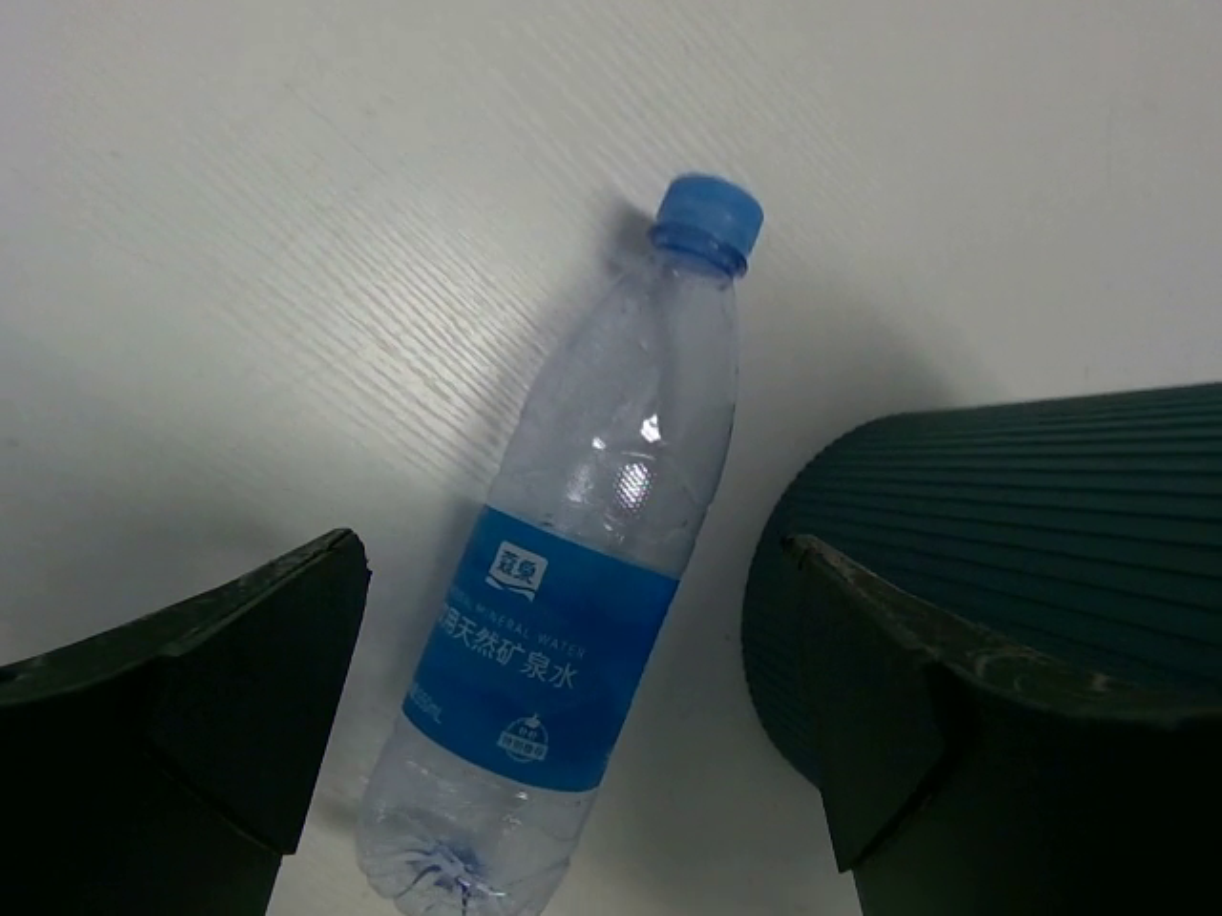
Which way, right or left in the camera view, would the blue-labelled bottle @ (485, 781) need to slide to close the horizontal gap with the blue cap @ (711, 218)?

Right.

If you reflected this image in a mirror held along its side edge, would the reflection show the blue cap @ (711, 218) to the left or right of the blue-labelled bottle @ (485, 781)?

Left.

